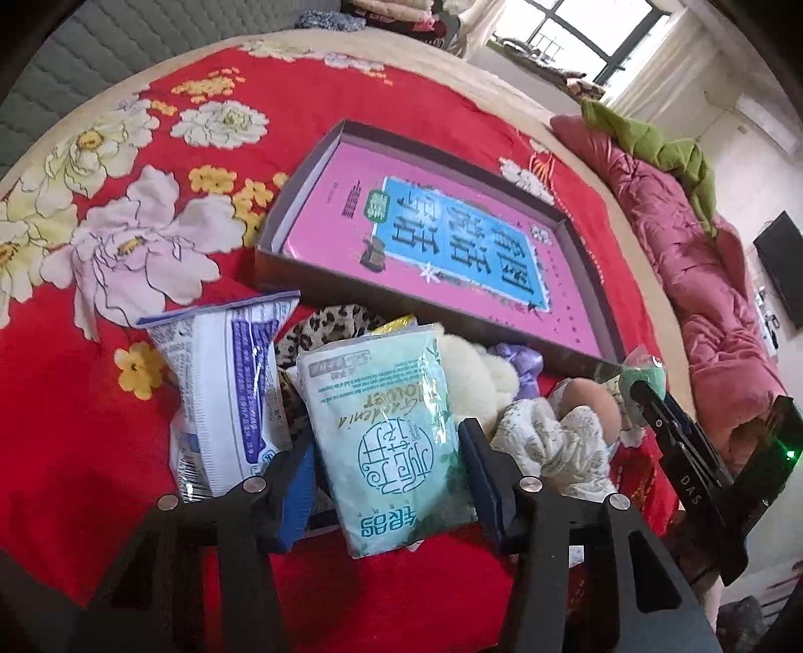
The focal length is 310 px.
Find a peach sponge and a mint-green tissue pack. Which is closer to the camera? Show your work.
Peach sponge: at (587, 402), depth ≈ 16.2 cm
Mint-green tissue pack: at (387, 427), depth ≈ 9.9 cm
Compare the depths: 9.9 < 16.2
Closer to the camera: mint-green tissue pack
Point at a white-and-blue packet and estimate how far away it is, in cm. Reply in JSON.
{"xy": [226, 392], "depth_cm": 9.9}
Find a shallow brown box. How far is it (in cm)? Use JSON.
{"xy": [311, 166], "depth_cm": 21.4}
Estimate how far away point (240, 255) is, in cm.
17.1
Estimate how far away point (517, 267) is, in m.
0.275
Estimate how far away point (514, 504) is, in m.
0.071
